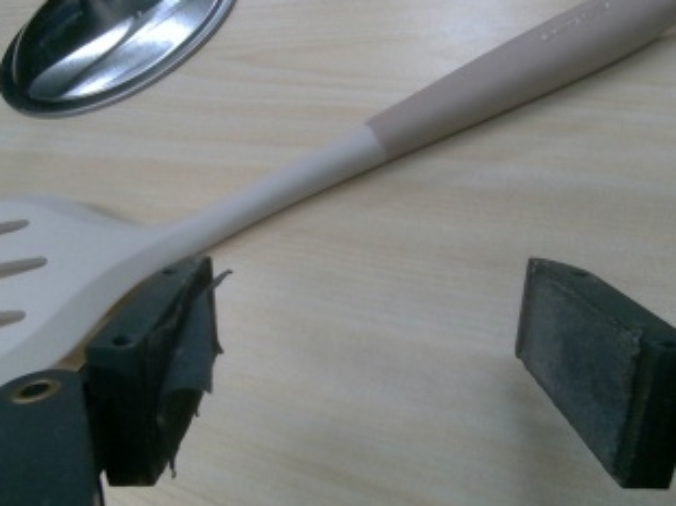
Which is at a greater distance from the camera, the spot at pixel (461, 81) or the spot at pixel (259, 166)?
The spot at pixel (259, 166) lies farther out.
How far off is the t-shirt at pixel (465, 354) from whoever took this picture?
I can't spot any t-shirt.
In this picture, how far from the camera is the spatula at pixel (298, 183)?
The depth is 167 mm.
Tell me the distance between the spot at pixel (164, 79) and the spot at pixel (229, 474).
The distance is about 184 mm.
